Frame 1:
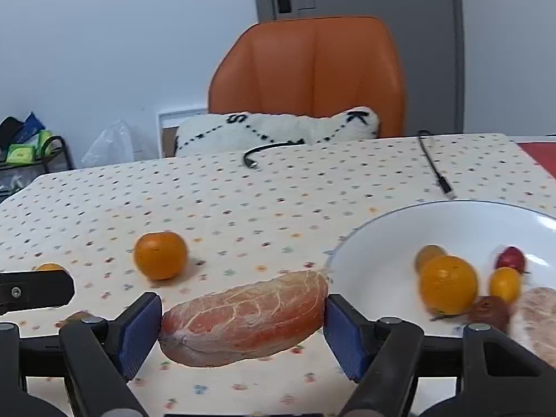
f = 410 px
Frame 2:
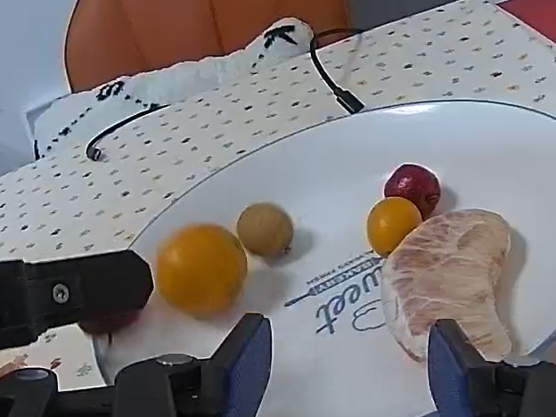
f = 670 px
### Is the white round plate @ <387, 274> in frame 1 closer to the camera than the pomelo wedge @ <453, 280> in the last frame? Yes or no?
No

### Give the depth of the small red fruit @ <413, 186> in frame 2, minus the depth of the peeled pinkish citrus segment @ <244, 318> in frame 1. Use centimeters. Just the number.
16.6

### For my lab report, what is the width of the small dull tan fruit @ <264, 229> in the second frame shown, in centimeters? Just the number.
2.7

